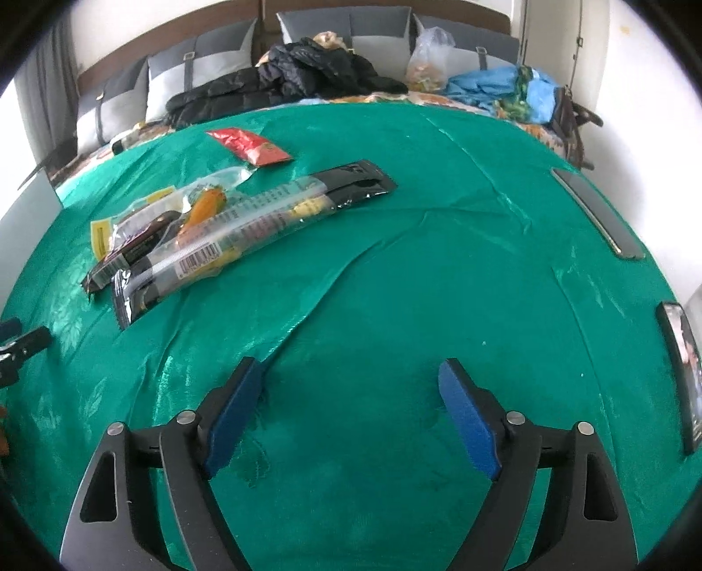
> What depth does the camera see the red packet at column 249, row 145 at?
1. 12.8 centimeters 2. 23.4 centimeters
2.
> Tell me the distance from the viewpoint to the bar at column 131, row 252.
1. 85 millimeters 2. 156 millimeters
2.
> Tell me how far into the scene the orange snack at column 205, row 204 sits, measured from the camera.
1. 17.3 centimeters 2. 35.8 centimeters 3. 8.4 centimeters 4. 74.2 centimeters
1.
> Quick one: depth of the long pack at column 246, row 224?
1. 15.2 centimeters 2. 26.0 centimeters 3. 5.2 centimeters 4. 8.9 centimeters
1.
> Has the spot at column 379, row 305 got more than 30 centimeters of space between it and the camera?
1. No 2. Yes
1.
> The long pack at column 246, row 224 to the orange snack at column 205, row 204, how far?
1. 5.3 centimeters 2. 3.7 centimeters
1.
